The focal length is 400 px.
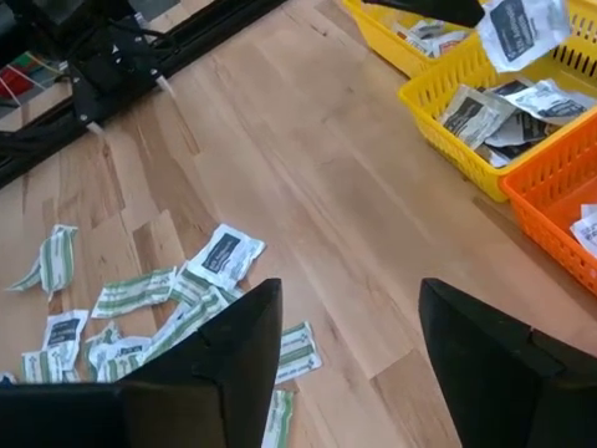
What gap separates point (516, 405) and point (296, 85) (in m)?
0.427

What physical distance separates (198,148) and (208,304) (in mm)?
193

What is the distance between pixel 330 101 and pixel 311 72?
0.058 metres

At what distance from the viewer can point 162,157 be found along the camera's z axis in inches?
18.40

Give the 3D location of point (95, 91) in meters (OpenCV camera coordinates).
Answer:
(-0.269, -0.176, 0.544)

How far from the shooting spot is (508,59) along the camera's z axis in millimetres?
250

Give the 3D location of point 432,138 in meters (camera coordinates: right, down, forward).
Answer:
(0.106, -0.067, 0.311)

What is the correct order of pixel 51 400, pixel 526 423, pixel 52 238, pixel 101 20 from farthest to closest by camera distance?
pixel 101 20
pixel 52 238
pixel 526 423
pixel 51 400

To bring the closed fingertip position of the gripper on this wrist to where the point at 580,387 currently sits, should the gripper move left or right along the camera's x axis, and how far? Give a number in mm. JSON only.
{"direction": "right", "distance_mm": 20}

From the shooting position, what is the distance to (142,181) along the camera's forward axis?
457 mm

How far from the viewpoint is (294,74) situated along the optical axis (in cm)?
45.8

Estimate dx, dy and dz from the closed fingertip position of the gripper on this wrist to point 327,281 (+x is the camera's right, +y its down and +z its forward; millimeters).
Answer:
(7, 26, 200)

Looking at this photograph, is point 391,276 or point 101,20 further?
point 101,20

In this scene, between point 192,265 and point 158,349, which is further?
point 192,265

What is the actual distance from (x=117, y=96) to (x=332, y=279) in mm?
405

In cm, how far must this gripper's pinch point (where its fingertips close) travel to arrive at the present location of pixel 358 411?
17.8

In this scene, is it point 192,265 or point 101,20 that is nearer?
point 192,265

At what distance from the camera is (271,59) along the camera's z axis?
490 mm

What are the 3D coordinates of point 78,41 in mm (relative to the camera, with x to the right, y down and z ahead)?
(-258, -214, 481)

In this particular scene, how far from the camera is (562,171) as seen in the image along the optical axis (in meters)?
0.252

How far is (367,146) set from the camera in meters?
0.364

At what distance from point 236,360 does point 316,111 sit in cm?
37.4

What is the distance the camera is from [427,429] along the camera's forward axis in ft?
0.767

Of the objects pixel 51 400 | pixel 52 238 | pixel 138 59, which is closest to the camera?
pixel 51 400

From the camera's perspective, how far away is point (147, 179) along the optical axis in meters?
0.455

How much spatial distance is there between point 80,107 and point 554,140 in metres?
0.548

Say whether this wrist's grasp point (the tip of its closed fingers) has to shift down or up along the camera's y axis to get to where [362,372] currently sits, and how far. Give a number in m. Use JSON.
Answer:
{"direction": "down", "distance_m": 0.080}
